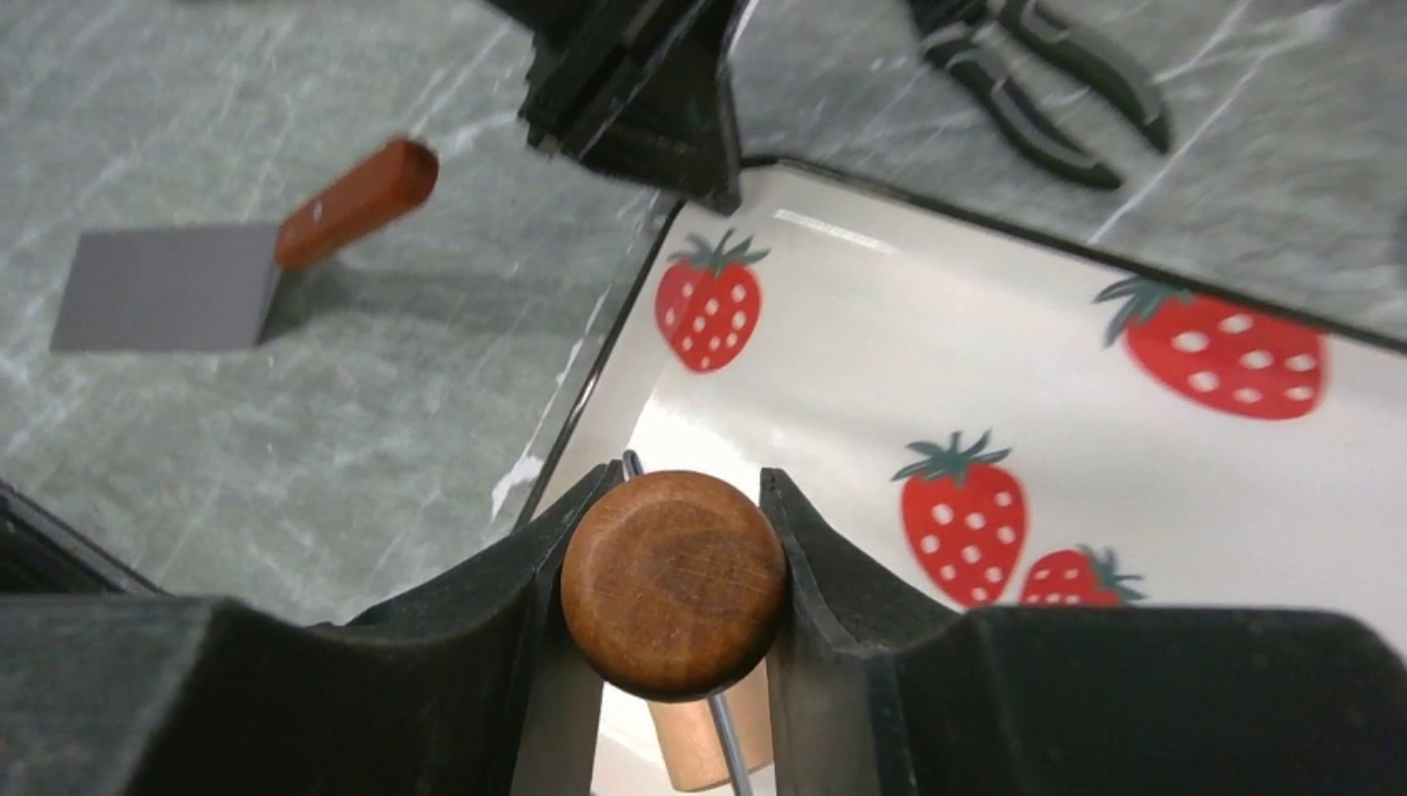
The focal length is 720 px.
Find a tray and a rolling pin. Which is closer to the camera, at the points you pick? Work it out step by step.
Tray: pixel (1072, 430), depth ≈ 27.1 cm
Rolling pin: pixel (676, 559), depth ≈ 9.3 cm
Comparison: 9.3 < 27.1
Closer: rolling pin
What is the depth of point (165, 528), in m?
0.347
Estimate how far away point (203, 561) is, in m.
0.338
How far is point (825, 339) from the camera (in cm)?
29.9
